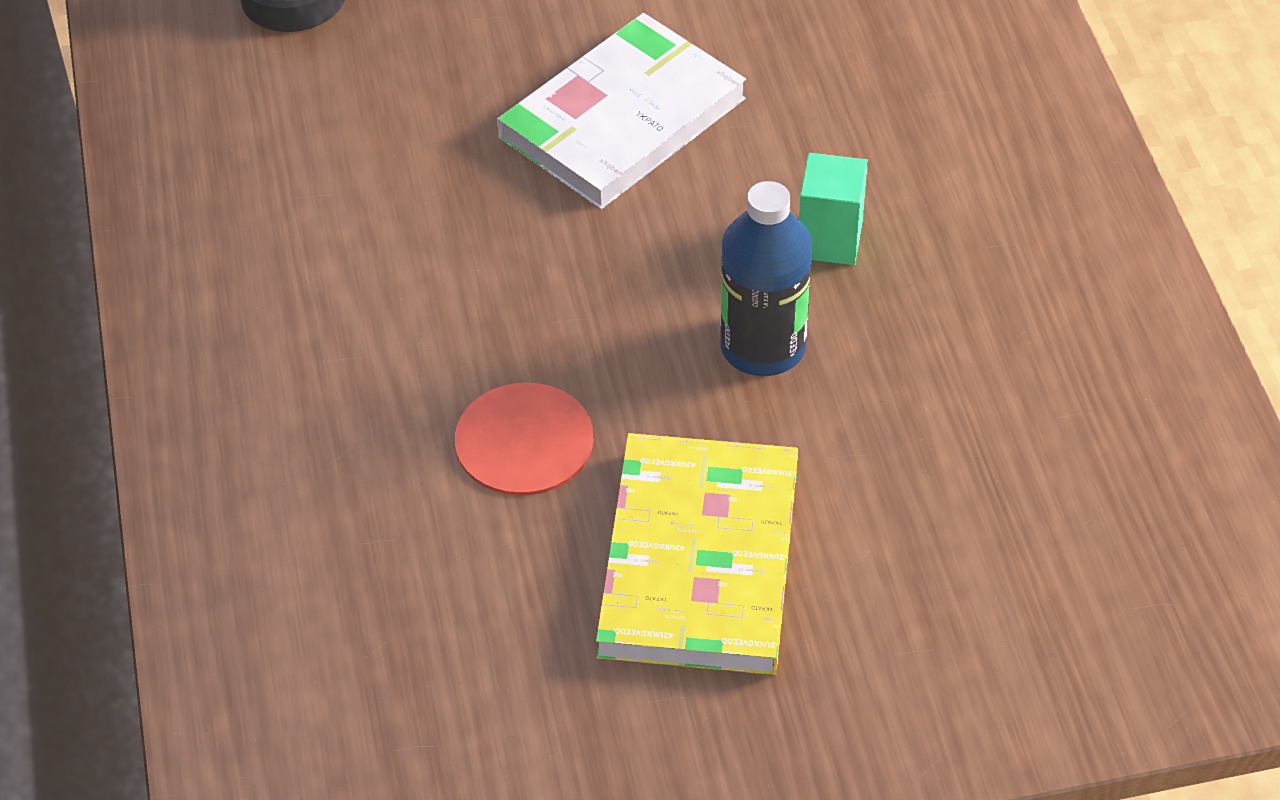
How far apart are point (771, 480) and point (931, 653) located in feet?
0.564

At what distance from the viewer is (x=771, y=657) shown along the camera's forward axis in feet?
5.499

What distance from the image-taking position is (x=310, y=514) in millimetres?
1783

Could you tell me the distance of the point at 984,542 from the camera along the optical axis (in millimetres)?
1760

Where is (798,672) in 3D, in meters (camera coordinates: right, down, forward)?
(0.109, 0.187, 1.694)

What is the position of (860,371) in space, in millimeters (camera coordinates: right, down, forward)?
(166, -21, 1859)

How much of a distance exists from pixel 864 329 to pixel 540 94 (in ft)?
1.133

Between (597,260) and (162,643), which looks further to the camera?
(597,260)

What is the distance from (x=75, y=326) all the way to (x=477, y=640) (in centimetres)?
97.3

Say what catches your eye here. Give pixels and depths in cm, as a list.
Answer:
- block (833, 206): 187.8 cm

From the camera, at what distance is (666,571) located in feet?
5.646

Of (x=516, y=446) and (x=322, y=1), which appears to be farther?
(x=322, y=1)

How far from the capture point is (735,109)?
2.034 metres

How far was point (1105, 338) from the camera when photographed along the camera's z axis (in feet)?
6.154

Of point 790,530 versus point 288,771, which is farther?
point 790,530

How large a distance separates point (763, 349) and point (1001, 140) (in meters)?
0.319

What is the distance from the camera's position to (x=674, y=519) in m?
1.749

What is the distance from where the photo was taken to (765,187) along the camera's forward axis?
175.7 centimetres
